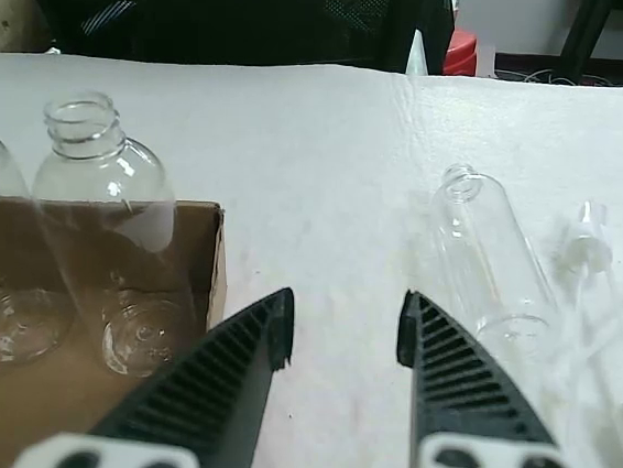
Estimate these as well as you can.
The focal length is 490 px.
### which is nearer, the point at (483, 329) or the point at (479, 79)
the point at (483, 329)

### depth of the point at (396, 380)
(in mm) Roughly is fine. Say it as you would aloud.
two hundred sixteen millimetres

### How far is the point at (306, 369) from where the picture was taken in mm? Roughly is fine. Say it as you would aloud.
two hundred seventeen millimetres

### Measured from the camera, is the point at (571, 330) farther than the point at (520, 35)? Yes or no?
no

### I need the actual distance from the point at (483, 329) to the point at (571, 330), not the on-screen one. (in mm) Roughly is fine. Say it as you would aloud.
forty-four millimetres

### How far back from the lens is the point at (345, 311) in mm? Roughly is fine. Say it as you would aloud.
two hundred forty-one millimetres

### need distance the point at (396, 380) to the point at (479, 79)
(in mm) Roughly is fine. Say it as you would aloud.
three hundred eleven millimetres

